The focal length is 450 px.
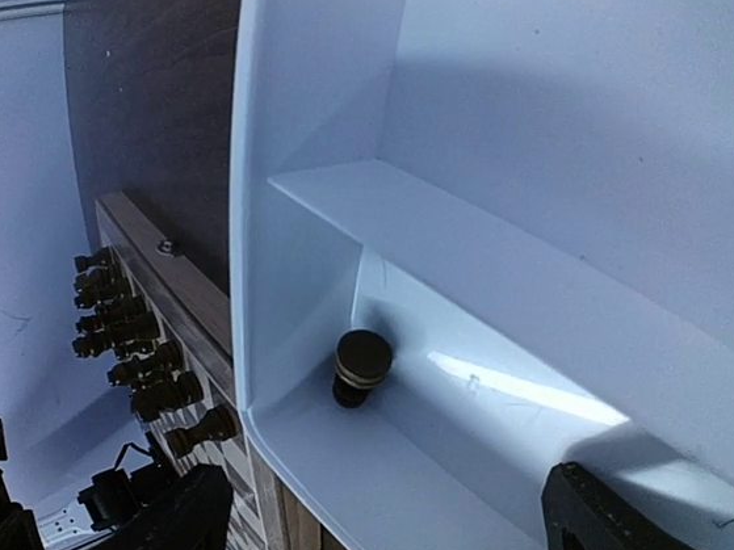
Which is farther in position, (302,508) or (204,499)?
(302,508)

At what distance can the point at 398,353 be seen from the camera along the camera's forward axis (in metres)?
0.123

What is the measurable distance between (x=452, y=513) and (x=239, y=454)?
0.129 metres

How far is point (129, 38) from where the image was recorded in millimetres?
247

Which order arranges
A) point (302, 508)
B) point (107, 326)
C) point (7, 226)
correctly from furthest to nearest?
point (7, 226)
point (107, 326)
point (302, 508)

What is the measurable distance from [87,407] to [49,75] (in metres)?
0.598

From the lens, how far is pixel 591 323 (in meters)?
0.062

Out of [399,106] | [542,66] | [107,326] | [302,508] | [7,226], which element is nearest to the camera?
[542,66]

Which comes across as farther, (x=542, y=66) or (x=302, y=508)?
(x=302, y=508)

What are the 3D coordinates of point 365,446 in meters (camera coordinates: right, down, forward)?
(-0.001, 0.051, 0.125)

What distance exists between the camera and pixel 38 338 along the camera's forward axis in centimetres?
62.9

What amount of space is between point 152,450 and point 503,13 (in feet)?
2.551

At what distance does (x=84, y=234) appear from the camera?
2.157 feet

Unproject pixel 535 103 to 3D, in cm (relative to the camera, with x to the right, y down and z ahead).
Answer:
(3.1, -3.2, 7.5)

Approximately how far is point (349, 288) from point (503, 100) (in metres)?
0.067

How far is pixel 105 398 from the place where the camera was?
73.2cm

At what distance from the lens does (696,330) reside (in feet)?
0.206

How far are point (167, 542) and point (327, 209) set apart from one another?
0.071 metres

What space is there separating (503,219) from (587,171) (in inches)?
0.83

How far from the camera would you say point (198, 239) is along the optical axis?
222 mm

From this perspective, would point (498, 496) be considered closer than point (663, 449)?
No

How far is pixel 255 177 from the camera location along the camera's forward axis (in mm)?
86

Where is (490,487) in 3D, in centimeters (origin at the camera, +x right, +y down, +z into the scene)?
(3.3, 5.8, 10.9)
